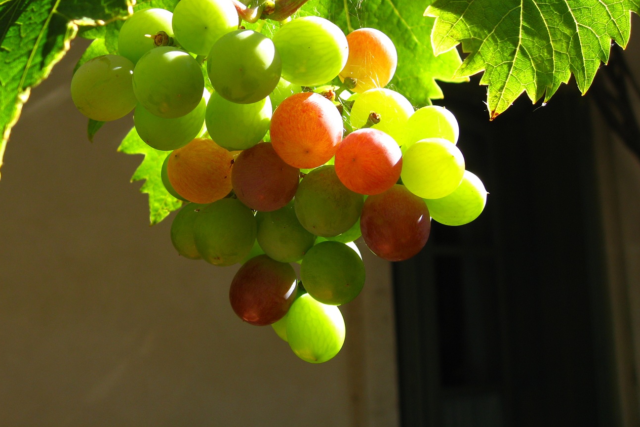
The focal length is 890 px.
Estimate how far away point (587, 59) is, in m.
0.256
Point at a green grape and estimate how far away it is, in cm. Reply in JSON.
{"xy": [244, 66], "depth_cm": 19.9}
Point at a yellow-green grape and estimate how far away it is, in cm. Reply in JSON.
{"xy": [311, 50], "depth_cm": 21.2}
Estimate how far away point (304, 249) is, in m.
0.233
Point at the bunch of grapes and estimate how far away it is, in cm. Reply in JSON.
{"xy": [283, 156], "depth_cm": 21.4}
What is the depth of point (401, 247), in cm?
21.1
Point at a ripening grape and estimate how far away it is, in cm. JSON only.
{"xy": [395, 224], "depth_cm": 21.2}
